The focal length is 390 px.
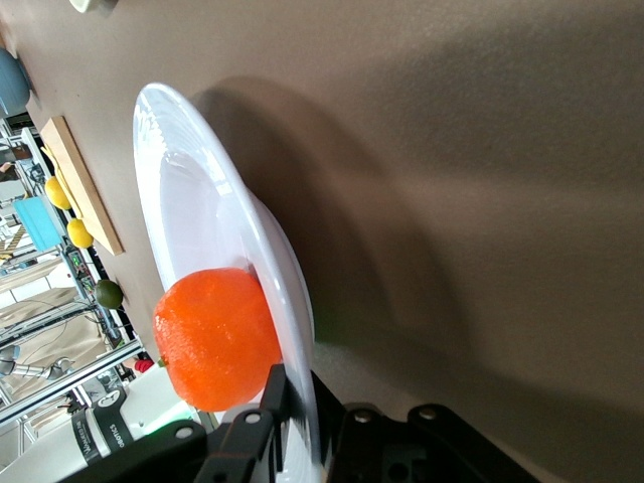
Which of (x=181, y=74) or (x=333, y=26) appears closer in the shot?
(x=333, y=26)

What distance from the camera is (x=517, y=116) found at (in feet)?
0.283

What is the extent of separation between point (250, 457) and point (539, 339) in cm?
8.1

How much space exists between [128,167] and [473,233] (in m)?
0.383

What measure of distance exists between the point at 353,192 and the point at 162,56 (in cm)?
15.9

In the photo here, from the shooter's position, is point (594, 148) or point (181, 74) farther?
point (181, 74)

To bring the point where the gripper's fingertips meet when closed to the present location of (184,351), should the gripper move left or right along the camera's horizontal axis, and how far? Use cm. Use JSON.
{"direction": "left", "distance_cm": 5.3}

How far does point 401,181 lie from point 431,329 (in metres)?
0.054

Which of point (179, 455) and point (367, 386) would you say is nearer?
point (179, 455)

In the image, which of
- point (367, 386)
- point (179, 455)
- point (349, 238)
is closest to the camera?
point (179, 455)

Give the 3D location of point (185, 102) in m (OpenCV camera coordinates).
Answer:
(-0.050, -0.050, 0.138)

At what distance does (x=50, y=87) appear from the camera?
58.2 centimetres

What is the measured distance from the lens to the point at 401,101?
10.9 cm

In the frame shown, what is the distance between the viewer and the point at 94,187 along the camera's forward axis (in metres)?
0.640

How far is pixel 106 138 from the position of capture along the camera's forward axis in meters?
0.425

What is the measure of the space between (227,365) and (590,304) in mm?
143

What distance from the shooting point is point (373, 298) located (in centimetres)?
15.5

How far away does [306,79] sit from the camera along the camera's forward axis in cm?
13.6

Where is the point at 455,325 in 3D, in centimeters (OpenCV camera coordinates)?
(4.3, 2.7, 12.7)

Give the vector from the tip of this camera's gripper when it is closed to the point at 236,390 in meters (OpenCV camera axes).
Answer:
(-0.030, 0.009, 0.016)

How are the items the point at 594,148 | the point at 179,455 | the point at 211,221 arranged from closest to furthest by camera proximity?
1. the point at 594,148
2. the point at 179,455
3. the point at 211,221

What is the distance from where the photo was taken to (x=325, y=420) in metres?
0.121

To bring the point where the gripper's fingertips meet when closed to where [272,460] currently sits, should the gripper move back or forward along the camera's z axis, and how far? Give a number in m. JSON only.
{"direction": "back", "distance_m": 0.048}

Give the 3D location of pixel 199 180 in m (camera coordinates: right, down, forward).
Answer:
(-0.072, -0.036, 0.224)

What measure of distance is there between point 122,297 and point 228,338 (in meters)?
1.035

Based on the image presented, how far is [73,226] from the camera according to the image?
964mm

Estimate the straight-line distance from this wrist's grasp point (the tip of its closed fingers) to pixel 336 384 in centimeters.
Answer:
5.6
